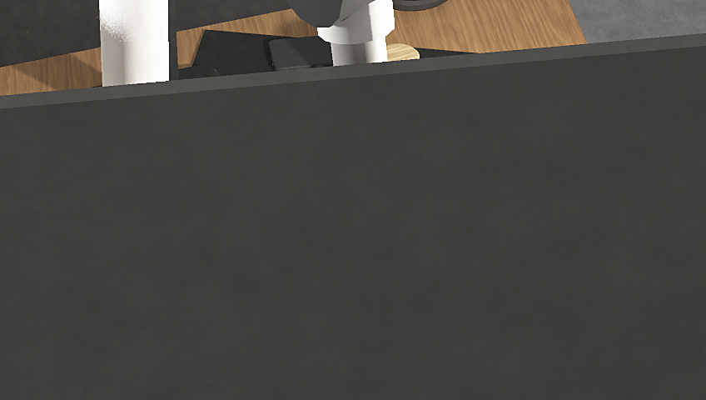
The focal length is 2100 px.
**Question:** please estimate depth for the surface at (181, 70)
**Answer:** About 2.90 m

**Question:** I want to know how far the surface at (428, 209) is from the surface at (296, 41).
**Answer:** About 1.02 m

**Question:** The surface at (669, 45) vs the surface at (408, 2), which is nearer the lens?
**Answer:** The surface at (669, 45)

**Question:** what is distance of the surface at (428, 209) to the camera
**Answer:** About 1.98 m

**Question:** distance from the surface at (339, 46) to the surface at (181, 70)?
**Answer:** About 0.94 m

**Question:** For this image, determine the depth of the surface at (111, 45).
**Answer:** About 2.27 m

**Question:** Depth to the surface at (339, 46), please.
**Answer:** About 1.98 m

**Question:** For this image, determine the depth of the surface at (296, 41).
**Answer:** About 2.96 m

